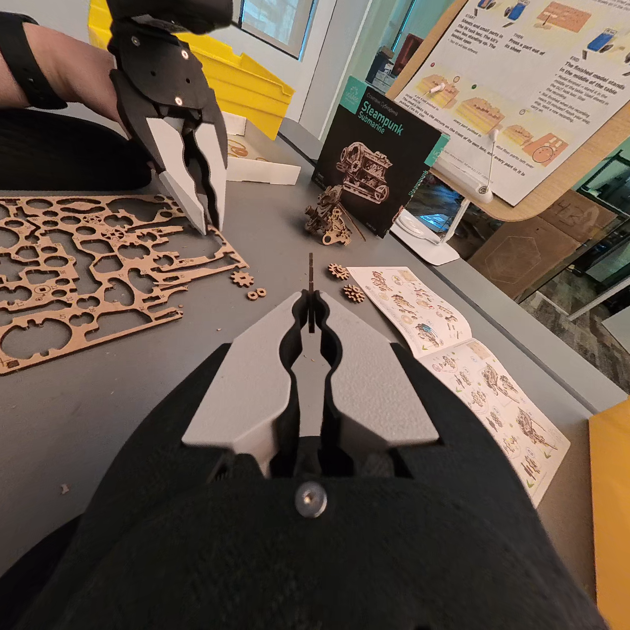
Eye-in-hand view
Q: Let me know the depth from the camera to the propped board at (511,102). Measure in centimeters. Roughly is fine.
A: The propped board at (511,102) sits about 39 centimeters away.
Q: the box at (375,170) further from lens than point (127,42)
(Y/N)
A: Y
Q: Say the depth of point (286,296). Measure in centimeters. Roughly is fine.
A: Roughly 28 centimeters.
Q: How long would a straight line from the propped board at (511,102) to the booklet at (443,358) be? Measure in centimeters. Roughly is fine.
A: About 39 centimeters, straight-line.
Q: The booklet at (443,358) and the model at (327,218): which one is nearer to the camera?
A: Closer: the booklet
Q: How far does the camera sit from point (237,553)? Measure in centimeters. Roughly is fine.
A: I'd estimate 4 centimeters.
